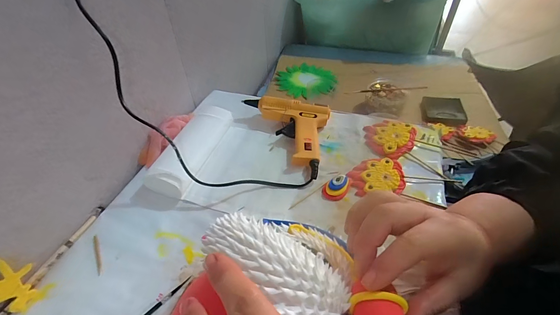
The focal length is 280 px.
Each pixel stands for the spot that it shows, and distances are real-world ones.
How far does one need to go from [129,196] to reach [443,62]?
39.42 inches

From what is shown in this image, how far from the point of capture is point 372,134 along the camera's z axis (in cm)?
45.2

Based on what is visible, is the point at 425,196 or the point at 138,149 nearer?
the point at 425,196

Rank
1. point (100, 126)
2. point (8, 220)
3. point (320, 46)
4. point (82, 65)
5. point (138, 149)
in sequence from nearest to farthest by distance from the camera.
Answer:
1. point (8, 220)
2. point (82, 65)
3. point (100, 126)
4. point (138, 149)
5. point (320, 46)

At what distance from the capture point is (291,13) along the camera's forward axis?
0.961 metres

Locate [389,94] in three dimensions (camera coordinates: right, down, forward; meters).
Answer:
(0.280, -0.160, 0.723)

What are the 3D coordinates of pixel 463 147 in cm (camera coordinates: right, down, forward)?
(41.5, -2.4, 64.2)

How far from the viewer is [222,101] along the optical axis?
0.547 m

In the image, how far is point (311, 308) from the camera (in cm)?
16.9

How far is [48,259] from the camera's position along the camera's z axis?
32.2 cm

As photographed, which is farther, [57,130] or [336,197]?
[336,197]

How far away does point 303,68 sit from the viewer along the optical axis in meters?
0.897

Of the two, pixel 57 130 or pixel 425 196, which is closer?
pixel 57 130

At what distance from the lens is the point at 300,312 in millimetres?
163

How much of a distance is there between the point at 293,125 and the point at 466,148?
436 millimetres

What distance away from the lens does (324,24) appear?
38.95 inches

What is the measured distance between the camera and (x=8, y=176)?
0.882 ft

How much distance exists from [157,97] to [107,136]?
0.104 m

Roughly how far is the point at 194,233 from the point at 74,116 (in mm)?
189

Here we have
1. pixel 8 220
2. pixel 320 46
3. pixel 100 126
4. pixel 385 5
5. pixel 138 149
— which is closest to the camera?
pixel 8 220

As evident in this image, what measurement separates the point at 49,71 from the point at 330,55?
0.989 meters

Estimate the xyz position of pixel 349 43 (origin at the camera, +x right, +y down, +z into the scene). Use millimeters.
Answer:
(254, -417, 1041)

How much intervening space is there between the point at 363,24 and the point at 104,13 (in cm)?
83.6
